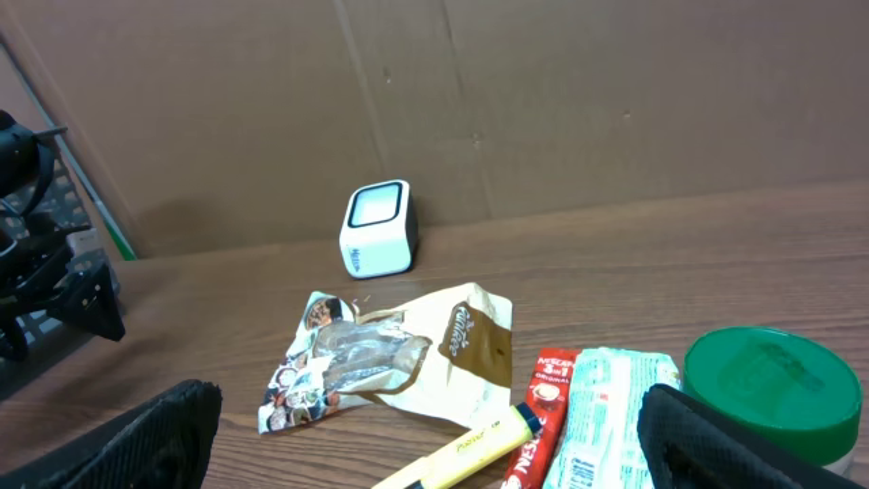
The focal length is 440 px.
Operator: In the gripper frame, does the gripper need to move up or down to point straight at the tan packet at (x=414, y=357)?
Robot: Down.
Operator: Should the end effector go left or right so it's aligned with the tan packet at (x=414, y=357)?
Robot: Left.
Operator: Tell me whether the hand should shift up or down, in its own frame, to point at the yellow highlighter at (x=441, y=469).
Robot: Down.
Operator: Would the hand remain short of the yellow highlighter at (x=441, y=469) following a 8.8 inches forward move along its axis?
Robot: No.
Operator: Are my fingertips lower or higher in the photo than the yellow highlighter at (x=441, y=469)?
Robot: Higher.
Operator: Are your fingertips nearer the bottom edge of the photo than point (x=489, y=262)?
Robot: Yes.
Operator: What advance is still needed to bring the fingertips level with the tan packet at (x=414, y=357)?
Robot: 0.21 meters.
